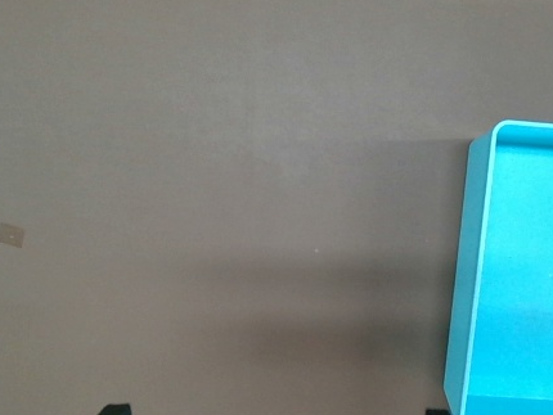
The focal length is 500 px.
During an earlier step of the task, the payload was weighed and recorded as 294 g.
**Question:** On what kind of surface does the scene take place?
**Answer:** A plain, brownish-grey flat surface

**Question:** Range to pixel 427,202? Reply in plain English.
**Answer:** Around 54.7 centimetres.

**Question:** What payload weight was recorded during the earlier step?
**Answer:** 294 g

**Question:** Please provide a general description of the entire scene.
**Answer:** A bright blue, open container is partly visible at the right edge of a plain, brownish-grey surface. A small brown patch lies at the left edge, and dark tips are visible along the bottom edge. The rest of the surface is largely empty, with soft shadows to the left of the container.

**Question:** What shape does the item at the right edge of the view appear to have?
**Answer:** Rectangular with rounded corners

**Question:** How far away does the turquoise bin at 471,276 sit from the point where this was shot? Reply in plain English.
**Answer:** Maybe 47.6 centimetres.

